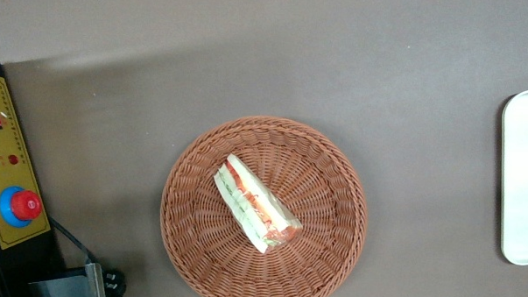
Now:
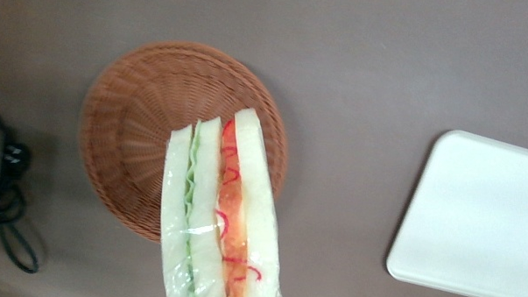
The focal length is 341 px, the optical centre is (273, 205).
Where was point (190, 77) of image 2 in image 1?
[242, 150]
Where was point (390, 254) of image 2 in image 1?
[503, 242]
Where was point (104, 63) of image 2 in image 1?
[163, 169]
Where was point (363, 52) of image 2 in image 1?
[392, 60]
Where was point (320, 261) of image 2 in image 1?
[431, 276]
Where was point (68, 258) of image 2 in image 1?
out of view
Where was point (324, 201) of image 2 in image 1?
[410, 214]
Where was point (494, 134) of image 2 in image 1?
out of view
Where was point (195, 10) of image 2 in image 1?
[226, 91]
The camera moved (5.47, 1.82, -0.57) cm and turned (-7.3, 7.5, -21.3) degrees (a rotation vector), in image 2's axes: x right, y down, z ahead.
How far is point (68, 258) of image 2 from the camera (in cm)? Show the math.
Same point in image 1: out of view, so can't triangulate
Estimated depth ≈ 59.6 cm
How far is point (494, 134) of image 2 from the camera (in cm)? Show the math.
Same point in image 1: out of view, so can't triangulate
Estimated depth ≈ 52.3 cm
